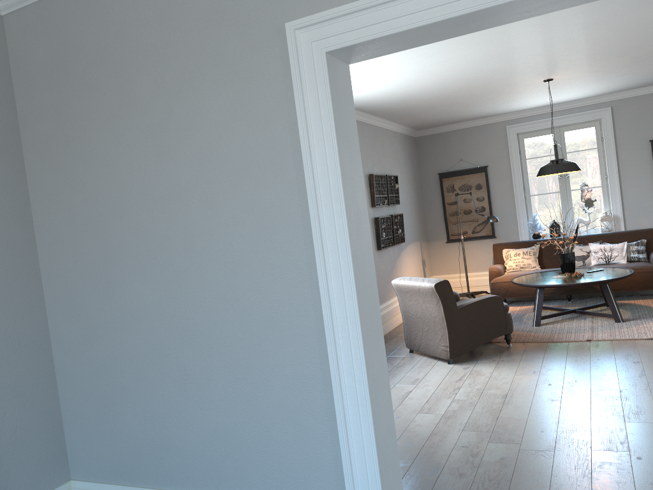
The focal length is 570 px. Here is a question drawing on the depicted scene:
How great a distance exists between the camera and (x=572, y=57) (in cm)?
548

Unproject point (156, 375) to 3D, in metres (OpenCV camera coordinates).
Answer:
(-0.76, 0.60, 2.52)

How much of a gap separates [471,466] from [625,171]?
6.38m

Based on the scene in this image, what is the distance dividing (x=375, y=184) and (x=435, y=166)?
2429 mm

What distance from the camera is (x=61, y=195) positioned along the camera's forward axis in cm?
268

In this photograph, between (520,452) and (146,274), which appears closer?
(146,274)

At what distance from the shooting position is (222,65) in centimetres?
224

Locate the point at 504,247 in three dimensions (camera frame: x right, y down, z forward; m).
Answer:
(2.59, 0.10, 8.24)

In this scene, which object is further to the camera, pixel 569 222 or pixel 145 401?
pixel 569 222

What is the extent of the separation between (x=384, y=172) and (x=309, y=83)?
5665 millimetres

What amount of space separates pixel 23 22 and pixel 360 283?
2049mm

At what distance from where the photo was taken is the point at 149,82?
2.40 metres

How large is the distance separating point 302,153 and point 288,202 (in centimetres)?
20

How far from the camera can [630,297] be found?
719cm

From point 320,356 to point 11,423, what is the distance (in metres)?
1.51

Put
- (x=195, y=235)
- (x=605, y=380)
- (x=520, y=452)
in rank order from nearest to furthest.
(x=195, y=235)
(x=520, y=452)
(x=605, y=380)

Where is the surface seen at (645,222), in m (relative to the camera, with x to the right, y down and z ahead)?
(4.51, -0.27, 7.99)

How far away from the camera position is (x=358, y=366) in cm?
209

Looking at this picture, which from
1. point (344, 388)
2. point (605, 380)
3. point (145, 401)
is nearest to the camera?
point (344, 388)

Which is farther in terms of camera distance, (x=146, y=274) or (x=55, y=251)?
(x=55, y=251)

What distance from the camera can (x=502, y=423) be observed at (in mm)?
3718

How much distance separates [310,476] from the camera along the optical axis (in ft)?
7.33

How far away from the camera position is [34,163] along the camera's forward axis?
274 cm
